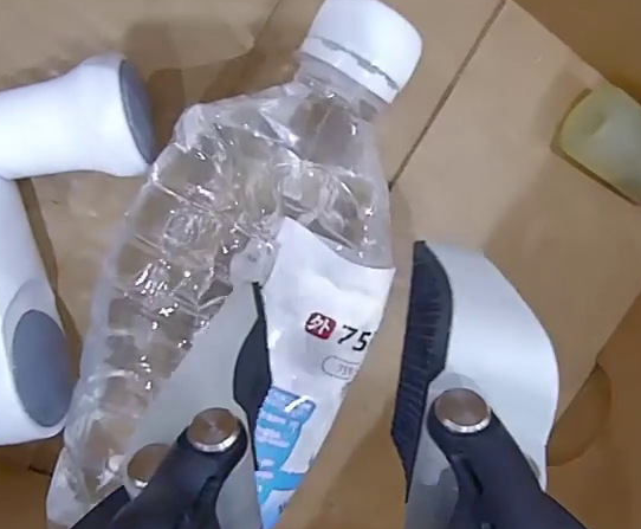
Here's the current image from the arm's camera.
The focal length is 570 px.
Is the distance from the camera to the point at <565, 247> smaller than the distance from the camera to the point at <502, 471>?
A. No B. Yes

A. No

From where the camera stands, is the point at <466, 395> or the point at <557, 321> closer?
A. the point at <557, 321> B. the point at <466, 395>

B. the point at <466, 395>

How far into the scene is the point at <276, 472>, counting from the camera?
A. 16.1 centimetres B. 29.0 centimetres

A. 16.1 centimetres

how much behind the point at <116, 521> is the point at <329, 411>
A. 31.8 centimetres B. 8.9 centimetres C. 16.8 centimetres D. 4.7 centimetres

B. 8.9 centimetres

